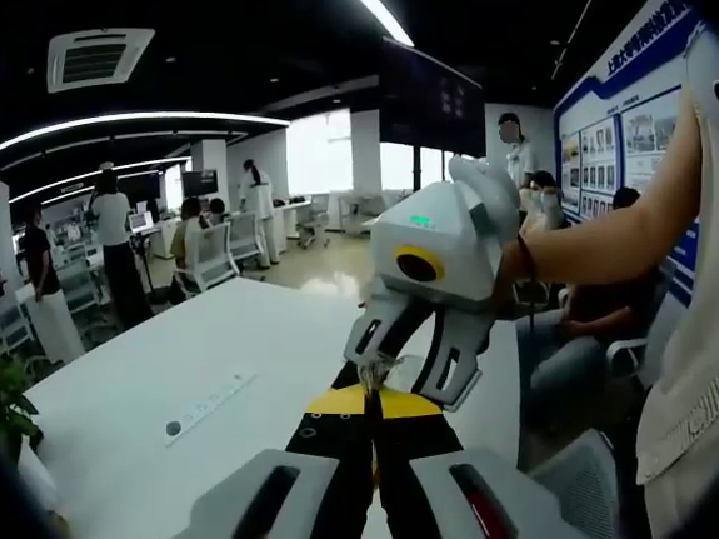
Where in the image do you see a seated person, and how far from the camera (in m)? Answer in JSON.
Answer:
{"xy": [590, 324], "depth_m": 0.805}

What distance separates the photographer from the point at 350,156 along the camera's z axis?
16.164 ft

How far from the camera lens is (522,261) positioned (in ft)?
0.70

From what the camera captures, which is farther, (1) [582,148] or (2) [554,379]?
(1) [582,148]

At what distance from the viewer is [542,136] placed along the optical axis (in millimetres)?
3270

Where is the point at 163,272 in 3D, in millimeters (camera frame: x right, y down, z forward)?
(-3622, 72, 3900)

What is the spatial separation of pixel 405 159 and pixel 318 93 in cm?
204.5

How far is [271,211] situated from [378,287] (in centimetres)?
362.3

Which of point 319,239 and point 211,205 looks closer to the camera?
point 211,205

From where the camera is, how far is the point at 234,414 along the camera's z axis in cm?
43.7

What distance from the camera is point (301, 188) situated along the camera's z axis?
5.49 meters

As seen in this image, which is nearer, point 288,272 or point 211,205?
point 211,205

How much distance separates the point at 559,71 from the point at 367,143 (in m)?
3.73

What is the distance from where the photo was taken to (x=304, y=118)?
5.02m

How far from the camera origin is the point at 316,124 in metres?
4.97

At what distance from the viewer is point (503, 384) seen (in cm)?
47.1

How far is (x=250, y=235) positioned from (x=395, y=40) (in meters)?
2.78

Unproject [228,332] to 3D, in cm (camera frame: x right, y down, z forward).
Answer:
(-41.0, 19.6, 73.9)
